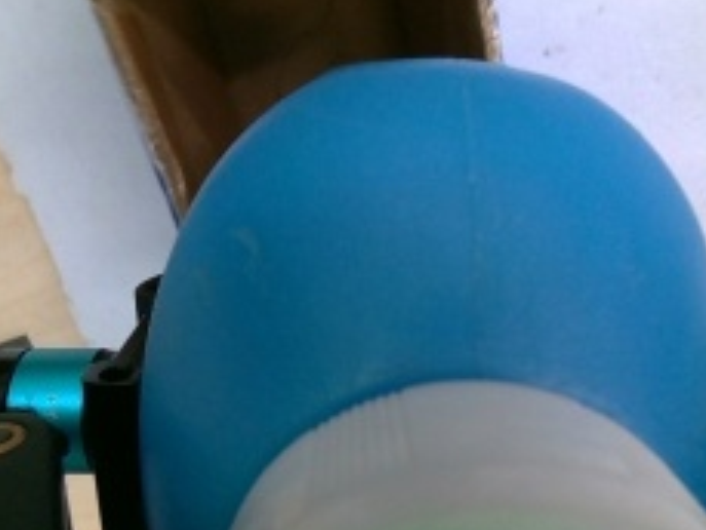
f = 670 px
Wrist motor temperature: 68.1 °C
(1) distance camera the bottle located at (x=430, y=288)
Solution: approximately 7.9 cm
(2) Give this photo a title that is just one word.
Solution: Close-up
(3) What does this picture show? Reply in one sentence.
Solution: A large, smooth blue object with a whitish ribbed cap fills much of the view, with an open brown box behind it and black and teal mechanical parts at the left edge.
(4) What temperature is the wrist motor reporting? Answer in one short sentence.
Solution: The wrist motor is reporting 68.1 °C.
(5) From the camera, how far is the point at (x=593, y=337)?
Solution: approximately 8.0 cm
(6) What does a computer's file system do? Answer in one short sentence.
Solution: It organises how files are stored and found on a drive.
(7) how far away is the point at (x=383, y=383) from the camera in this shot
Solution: approximately 7.6 cm
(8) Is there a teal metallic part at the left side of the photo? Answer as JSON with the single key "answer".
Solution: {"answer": "yes"}
